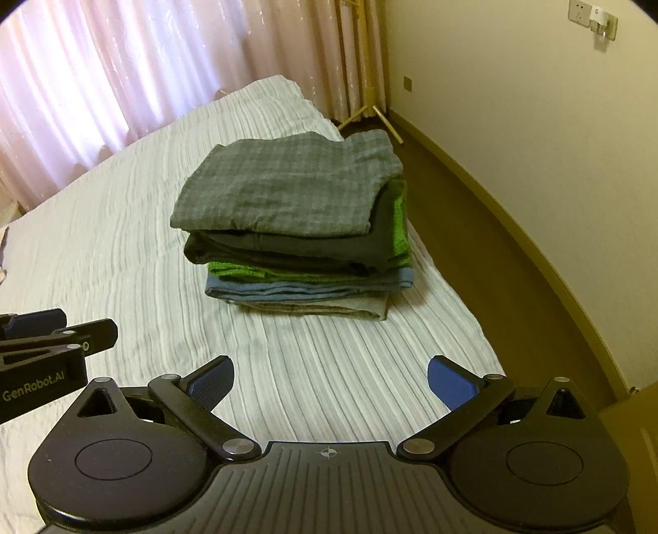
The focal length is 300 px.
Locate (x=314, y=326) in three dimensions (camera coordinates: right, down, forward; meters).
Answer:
(-0.012, 0.071, 0.457)

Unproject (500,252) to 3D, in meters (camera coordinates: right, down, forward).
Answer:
(0.777, -0.121, 1.154)

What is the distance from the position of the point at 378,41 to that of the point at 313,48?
12.74 inches

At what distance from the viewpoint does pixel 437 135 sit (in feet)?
4.103

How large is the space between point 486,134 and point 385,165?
3.003ft

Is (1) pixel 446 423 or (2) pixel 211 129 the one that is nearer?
(1) pixel 446 423

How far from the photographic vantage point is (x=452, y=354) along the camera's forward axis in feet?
1.352

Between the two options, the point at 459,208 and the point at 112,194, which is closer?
the point at 112,194

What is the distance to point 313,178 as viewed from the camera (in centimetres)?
39.7

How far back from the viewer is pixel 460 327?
43.5 centimetres

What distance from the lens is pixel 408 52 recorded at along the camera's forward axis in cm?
106.9

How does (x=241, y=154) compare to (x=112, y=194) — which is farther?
(x=112, y=194)

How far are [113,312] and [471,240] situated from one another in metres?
1.304

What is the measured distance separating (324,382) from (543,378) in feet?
3.175

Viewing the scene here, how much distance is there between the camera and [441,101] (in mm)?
1104

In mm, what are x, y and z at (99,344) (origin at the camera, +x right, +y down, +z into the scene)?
(-142, 41, 152)

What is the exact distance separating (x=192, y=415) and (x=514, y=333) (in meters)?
1.198

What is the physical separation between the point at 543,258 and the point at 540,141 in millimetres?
497

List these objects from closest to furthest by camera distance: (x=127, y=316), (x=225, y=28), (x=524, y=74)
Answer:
1. (x=127, y=316)
2. (x=524, y=74)
3. (x=225, y=28)

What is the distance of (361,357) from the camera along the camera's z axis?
42.0 centimetres

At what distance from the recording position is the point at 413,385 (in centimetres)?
38.7

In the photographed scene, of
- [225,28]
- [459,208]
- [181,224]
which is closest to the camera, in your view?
[181,224]

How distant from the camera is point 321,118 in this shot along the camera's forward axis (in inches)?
28.66
